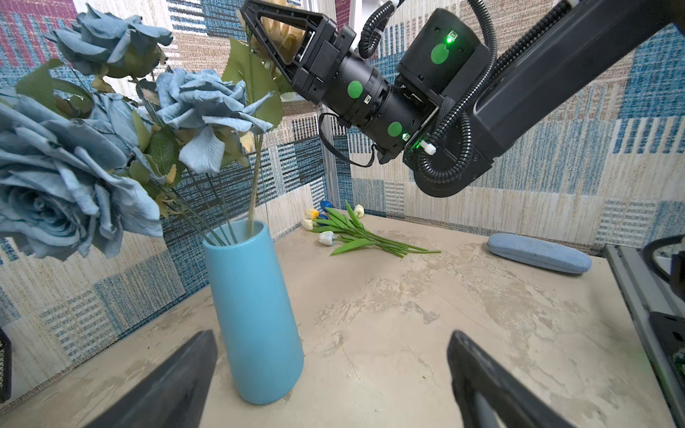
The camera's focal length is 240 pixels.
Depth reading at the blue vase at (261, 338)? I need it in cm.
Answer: 28.4 cm
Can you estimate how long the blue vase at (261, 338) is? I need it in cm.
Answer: 22.3 cm
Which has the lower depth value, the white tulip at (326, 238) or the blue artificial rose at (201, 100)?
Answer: the blue artificial rose
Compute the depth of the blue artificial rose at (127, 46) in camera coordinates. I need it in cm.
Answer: 19.8 cm
